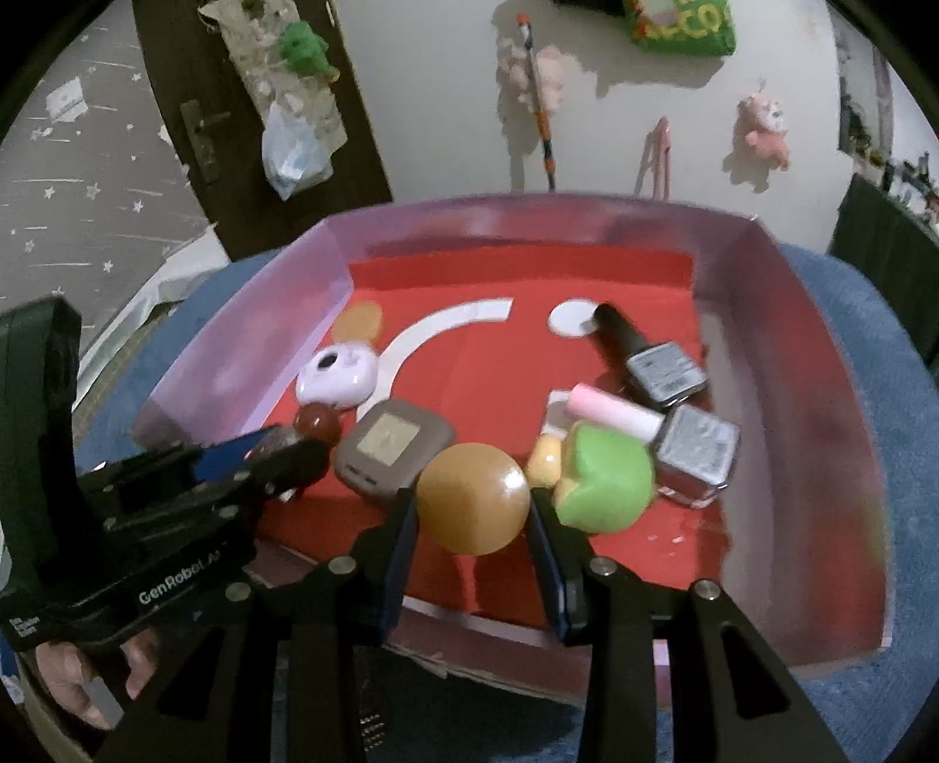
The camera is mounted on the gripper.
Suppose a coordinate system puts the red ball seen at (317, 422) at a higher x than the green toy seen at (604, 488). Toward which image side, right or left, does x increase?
left

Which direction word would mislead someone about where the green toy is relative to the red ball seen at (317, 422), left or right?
left

